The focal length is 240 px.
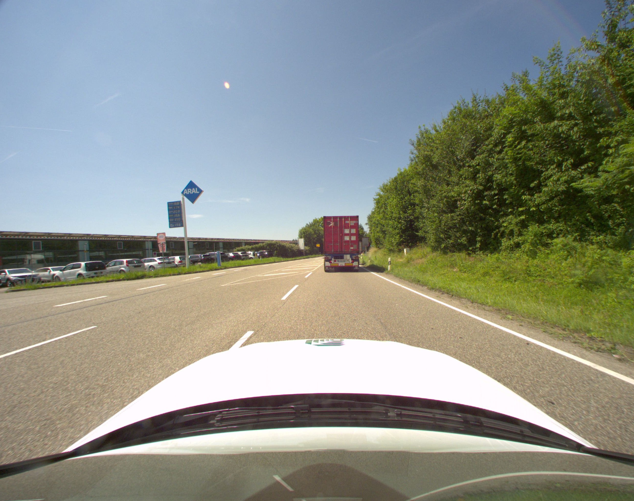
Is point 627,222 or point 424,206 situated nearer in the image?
point 627,222

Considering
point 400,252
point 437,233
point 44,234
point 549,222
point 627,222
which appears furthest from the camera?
point 44,234

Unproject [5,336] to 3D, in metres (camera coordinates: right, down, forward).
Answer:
(-6.25, 1.71, 4.69)

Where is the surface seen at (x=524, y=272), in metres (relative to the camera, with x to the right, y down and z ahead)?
(7.13, 0.80, 8.31)

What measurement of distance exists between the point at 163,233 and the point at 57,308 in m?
13.3

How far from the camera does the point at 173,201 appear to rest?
21098mm

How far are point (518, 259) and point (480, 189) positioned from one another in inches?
152

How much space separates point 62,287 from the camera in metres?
15.2

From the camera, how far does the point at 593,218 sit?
7854mm

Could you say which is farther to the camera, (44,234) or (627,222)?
(44,234)

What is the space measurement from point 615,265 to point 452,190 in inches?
297

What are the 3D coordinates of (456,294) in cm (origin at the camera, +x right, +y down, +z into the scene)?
(430, 142, 754)

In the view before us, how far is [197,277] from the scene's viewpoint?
15553 mm

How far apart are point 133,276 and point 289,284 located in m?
13.6

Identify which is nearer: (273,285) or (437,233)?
(273,285)

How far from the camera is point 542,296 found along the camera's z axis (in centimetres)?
674

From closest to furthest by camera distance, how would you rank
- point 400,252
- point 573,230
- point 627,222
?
1. point 627,222
2. point 573,230
3. point 400,252

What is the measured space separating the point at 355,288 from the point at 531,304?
5.37 meters

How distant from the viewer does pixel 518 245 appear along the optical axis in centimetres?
1057

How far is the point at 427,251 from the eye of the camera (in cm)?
1857

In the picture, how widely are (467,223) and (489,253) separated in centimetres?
183

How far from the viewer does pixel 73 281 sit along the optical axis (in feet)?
53.7

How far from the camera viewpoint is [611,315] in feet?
15.4
